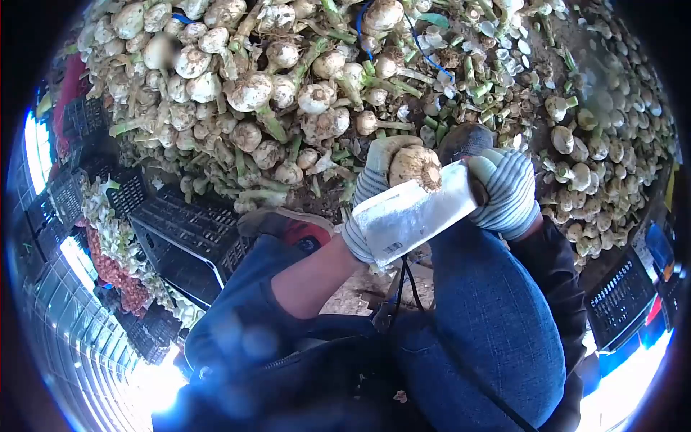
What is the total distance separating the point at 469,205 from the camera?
202 millimetres

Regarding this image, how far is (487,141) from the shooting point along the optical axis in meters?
0.315

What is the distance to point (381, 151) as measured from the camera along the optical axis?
187 mm

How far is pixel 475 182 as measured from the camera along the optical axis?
0.664ft

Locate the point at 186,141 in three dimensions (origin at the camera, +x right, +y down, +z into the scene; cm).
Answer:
(-34.5, -17.0, 34.3)

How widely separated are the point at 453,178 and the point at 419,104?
0.842 ft

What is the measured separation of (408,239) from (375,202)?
42 mm

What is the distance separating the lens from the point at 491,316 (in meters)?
0.154

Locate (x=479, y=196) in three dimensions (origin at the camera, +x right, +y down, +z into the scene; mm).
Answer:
(132, -28, 201)

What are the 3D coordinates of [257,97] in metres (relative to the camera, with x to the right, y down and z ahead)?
(-0.122, -0.160, 0.231)

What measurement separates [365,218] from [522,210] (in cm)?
18.4

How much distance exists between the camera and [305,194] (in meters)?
0.574

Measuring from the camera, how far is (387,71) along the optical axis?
1.012ft

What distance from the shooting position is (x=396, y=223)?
172 mm

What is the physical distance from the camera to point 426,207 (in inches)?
7.18
